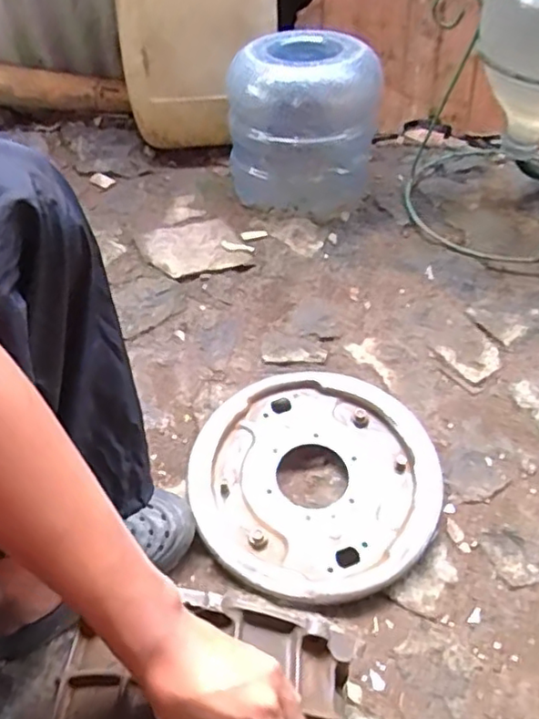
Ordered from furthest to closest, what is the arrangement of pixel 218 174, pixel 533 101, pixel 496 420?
1. pixel 218 174
2. pixel 533 101
3. pixel 496 420

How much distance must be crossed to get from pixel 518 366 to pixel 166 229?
0.619m

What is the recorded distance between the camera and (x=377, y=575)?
0.676 m

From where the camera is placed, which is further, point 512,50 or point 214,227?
point 214,227

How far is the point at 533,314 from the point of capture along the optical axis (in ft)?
3.212

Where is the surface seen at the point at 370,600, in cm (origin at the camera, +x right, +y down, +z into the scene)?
(11.2, 27.1, 68.2)

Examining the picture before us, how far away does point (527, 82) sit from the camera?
936mm

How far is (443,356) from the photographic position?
92.8 cm

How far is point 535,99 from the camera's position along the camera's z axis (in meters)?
0.949

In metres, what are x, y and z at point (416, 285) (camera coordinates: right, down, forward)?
(0.235, -0.114, 1.031)

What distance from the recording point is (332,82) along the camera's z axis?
100.6 centimetres

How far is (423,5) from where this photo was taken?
123.3 cm

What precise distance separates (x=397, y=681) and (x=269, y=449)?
299 millimetres

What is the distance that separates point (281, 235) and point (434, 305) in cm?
28.6

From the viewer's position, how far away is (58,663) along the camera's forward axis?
63.0 cm

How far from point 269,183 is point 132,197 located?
27.8cm

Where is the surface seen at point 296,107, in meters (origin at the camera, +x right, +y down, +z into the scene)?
(0.039, -0.390, 1.009)

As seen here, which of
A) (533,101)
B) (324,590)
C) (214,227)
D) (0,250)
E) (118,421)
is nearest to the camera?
(0,250)

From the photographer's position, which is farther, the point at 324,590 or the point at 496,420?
the point at 496,420

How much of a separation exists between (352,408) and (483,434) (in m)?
0.187

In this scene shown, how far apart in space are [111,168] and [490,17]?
69.6 cm

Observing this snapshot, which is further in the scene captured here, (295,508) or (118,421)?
(295,508)

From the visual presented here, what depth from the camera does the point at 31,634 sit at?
623 millimetres
